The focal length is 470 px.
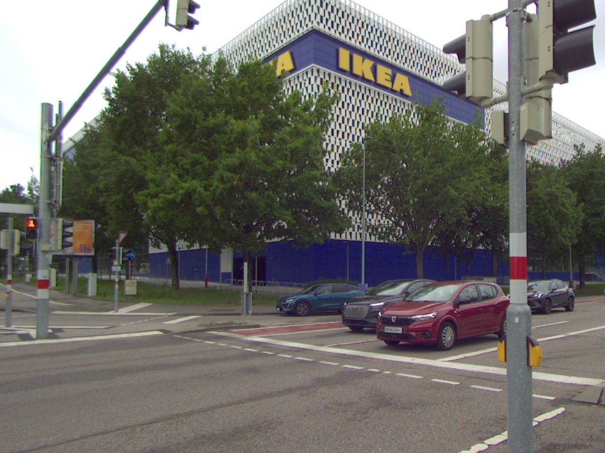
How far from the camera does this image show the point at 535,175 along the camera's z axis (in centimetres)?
3882

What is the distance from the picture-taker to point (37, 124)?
13.9m

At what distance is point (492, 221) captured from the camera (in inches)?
1394

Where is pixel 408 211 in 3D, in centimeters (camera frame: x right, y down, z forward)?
(715, -94, 3097)

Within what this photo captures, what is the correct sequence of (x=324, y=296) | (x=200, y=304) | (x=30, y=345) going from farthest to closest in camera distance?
1. (x=200, y=304)
2. (x=324, y=296)
3. (x=30, y=345)

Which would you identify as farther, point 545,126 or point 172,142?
point 172,142

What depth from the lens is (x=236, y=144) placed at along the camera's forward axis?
2553 centimetres

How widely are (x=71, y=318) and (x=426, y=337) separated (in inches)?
561

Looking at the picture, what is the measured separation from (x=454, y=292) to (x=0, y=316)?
57.3 ft

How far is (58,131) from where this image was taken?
13.9m

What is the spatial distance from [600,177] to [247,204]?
1619 inches

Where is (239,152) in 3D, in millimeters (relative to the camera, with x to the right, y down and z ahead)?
(-3217, -3711, 25514)

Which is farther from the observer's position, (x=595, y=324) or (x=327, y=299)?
(x=327, y=299)

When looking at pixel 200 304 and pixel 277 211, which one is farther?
pixel 277 211

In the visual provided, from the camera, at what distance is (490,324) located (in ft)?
36.2

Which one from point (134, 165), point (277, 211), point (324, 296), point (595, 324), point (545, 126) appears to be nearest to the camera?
point (545, 126)

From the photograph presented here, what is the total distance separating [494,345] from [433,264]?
48.7 meters

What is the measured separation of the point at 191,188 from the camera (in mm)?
27273

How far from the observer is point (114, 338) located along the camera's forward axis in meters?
12.9

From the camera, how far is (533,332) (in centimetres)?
1190

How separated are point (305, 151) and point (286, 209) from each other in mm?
3839

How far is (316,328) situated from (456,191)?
1933 cm

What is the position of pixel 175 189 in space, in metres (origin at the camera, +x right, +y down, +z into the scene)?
(-7.01, -1.98, 27.44)
